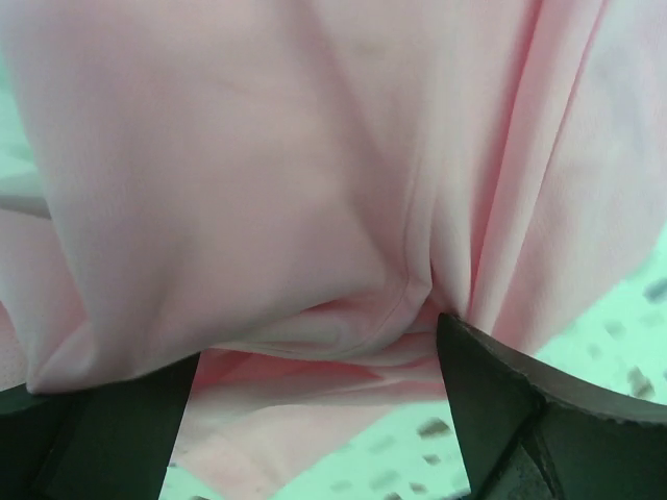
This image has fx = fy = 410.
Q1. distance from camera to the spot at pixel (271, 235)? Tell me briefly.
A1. About 128 mm.

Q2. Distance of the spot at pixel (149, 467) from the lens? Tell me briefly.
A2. Looks like 107 mm.

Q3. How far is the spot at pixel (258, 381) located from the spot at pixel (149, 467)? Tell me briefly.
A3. roughly 58 mm

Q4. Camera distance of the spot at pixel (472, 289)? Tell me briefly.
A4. It's about 151 mm away.

